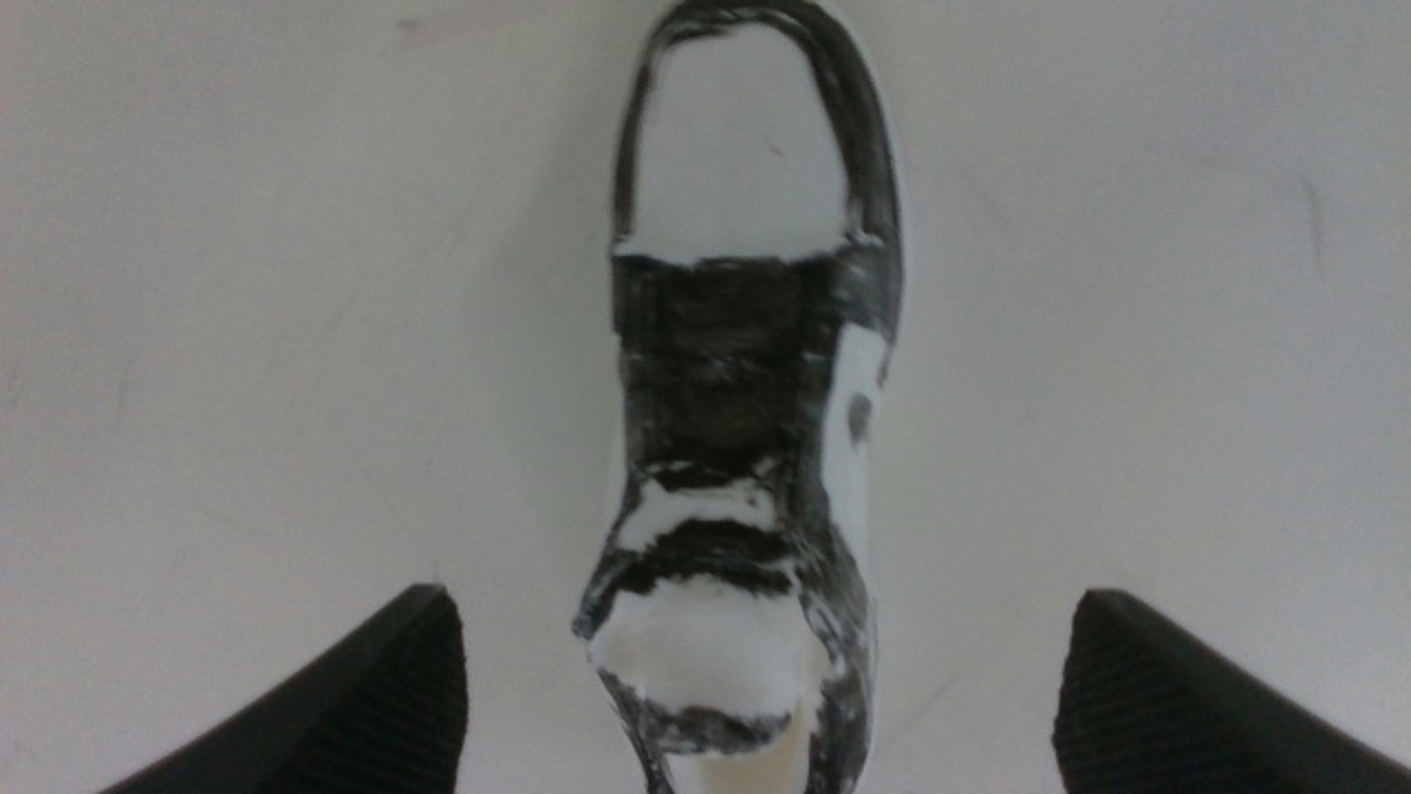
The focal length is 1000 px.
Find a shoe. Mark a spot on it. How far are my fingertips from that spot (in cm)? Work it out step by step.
Where the fingertips would meet: pixel (761, 660), depth: about 11.9 cm
Shoe: pixel (722, 627), depth: about 16.8 cm
Ahead = object depth - fingertip depth = 16.8 - 11.9 = 4.9 cm
Right of the fingertips: about -0.4 cm
Down from the fingertips: about 0.8 cm
Total distance = sqrt(ahead^2 + right^2 + down^2) = sqrt(4.9^2 + (-0.4)^2 + 0.8^2) = 5.0 cm
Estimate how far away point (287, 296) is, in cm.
24.1
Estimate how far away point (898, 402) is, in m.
0.212
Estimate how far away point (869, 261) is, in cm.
18.8
